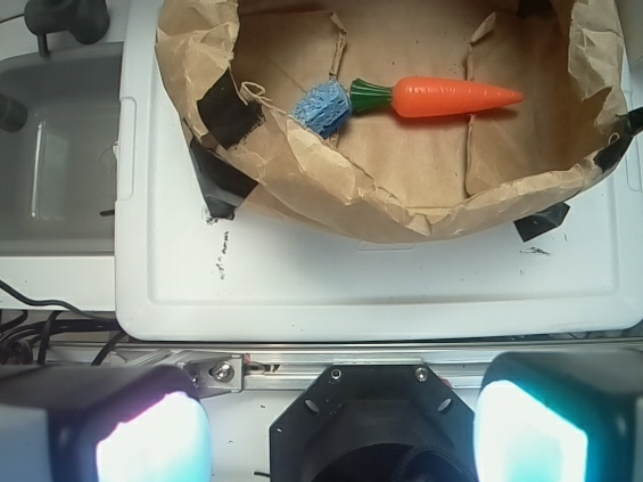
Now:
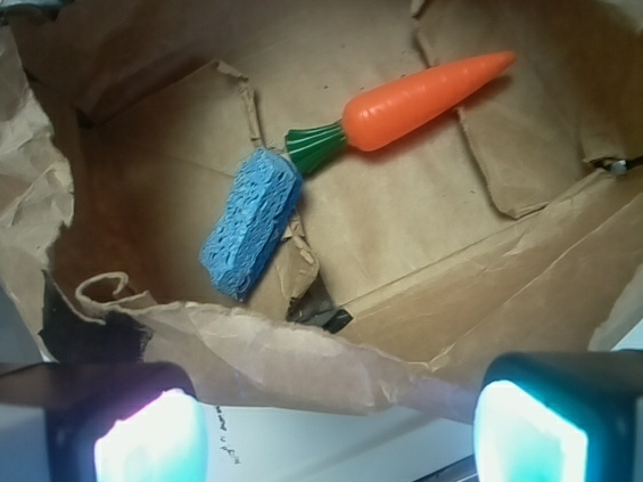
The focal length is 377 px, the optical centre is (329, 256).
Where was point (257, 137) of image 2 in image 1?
[334, 74]
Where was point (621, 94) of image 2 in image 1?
[574, 148]
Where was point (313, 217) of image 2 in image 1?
[346, 142]
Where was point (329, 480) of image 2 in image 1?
[279, 315]
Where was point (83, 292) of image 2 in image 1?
[245, 85]
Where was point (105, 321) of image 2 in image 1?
[247, 104]
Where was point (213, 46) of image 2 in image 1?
[332, 0]
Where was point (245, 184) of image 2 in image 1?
[315, 97]
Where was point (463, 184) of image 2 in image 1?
[452, 166]
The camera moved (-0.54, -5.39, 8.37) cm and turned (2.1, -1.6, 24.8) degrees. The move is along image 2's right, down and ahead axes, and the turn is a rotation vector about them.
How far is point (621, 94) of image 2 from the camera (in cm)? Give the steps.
In image 1: (574, 148)
Lens distortion: too large to triangulate
Estimated depth: about 15.8 cm
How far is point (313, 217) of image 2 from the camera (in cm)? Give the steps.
In image 1: (346, 142)
Lens distortion: small
Without the rotation = (346, 142) rotated by (-2.1, 1.6, -24.8) degrees = (310, 158)
Parallax in y = 158 - 217 = -59 px
Pixels from centre = 158 - 256 = -98 px
Depth = (focal length * move down - pixels from centre * move ahead) / parallax = (377 * (-5.39) - (-98) * 8.37) / (-59) = (-2032.03 - (-820.26)) / (-59) = -1211.77 / (-59) = 20.5 cm
